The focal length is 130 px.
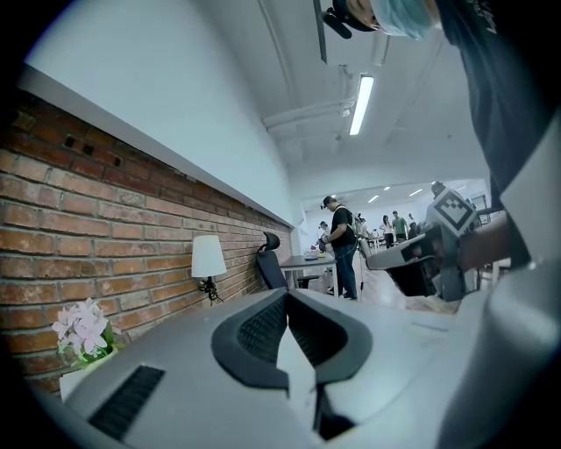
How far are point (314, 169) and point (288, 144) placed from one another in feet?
3.07

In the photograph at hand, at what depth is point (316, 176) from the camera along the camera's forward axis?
124.52 inches

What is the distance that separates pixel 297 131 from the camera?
7.585 feet

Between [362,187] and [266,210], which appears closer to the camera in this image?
[266,210]

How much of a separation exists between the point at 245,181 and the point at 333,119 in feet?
7.63

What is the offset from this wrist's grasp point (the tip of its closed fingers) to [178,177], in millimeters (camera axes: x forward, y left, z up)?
(427, 523, 282)

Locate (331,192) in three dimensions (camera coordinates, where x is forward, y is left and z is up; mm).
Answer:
(3036, -1176, 754)

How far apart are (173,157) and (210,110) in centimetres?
43.3

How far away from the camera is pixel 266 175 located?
1538 mm

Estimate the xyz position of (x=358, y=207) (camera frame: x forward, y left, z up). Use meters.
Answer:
(4.486, -2.805, 0.607)

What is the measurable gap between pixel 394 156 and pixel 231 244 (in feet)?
14.02

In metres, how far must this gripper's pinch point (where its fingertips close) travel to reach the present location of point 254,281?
1.15

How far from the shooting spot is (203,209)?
2.282 ft

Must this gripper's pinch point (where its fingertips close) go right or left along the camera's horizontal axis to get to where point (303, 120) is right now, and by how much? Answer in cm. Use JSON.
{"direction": "right", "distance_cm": 32.6}

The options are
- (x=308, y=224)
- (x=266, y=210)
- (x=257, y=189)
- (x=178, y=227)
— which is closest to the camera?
(x=178, y=227)

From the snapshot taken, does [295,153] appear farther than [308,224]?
No

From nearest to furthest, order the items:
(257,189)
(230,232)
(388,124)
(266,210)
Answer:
(230,232) < (257,189) < (266,210) < (388,124)

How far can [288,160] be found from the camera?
3197mm

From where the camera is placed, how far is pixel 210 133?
1.945 feet

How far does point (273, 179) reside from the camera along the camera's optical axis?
184.9 cm

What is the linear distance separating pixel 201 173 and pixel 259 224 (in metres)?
0.96

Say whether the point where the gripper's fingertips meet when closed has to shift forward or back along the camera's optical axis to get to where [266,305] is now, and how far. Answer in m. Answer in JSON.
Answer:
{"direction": "back", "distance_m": 0.029}

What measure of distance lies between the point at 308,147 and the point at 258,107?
63.55 inches

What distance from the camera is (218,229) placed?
800 millimetres

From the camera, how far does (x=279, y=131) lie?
228.3 cm

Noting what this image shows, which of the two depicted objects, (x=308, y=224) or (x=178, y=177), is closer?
(x=178, y=177)

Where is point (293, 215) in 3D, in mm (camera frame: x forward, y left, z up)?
(3206, -253, 208)
